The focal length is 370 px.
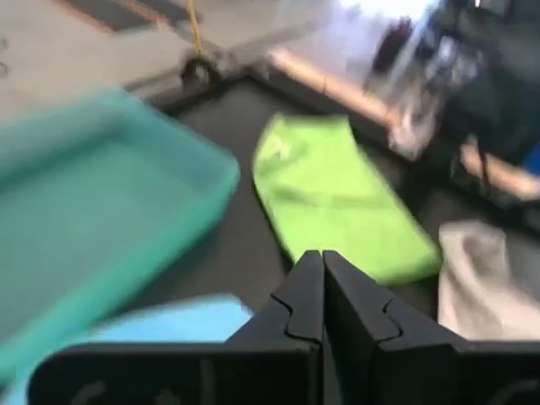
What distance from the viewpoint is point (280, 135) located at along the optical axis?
0.559 metres

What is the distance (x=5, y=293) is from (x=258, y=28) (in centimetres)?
329.7

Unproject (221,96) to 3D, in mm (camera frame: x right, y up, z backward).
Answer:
(-82, 179, -620)

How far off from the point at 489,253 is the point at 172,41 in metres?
2.743

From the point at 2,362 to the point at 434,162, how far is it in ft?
1.919

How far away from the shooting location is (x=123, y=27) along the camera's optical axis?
2566mm

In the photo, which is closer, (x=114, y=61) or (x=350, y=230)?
(x=350, y=230)

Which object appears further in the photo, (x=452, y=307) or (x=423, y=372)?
(x=452, y=307)

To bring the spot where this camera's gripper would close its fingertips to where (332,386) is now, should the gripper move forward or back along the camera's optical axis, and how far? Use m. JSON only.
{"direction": "forward", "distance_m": 0.198}

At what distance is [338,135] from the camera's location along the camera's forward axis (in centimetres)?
59.1

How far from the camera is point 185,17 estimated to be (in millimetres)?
2947

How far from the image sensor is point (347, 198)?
19.39 inches

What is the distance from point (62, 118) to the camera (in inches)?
15.75

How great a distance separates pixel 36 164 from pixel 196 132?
0.660 feet

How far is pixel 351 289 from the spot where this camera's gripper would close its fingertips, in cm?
3.1

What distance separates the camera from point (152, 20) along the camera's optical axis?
108.80 inches

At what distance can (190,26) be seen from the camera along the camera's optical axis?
9.262 ft

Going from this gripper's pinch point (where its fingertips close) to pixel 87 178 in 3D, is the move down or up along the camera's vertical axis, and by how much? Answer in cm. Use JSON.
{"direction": "up", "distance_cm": 4.7}

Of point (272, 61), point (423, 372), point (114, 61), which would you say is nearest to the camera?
point (423, 372)

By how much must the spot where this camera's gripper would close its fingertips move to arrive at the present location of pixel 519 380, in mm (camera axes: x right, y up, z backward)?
(9, 2, 74)

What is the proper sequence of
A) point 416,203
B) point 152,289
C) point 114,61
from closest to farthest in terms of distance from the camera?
point 152,289 < point 416,203 < point 114,61

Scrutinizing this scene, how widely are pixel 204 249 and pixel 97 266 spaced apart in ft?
0.327

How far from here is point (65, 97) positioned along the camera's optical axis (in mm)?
1903

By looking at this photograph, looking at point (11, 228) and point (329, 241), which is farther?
point (329, 241)

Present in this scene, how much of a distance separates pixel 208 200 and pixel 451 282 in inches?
11.51

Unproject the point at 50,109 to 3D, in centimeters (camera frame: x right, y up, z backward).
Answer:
(-22.8, 9.6, -38.8)

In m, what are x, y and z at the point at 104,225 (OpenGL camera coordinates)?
(-0.165, -0.023, -0.371)
